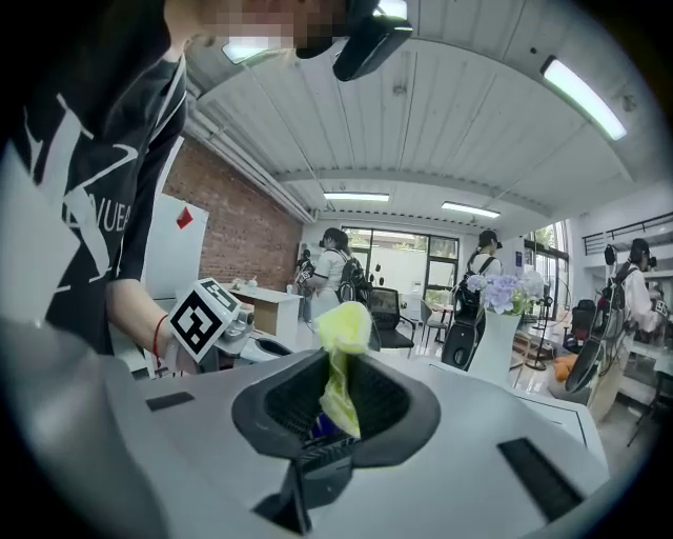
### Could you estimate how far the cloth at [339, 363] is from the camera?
0.10 m

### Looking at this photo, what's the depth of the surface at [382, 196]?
2.56 m

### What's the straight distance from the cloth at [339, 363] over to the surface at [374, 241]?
4.42 m

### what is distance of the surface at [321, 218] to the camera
4.39 m

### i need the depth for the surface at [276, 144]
1.94 m

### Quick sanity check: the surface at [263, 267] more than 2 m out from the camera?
yes

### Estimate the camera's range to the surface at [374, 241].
4.31 m

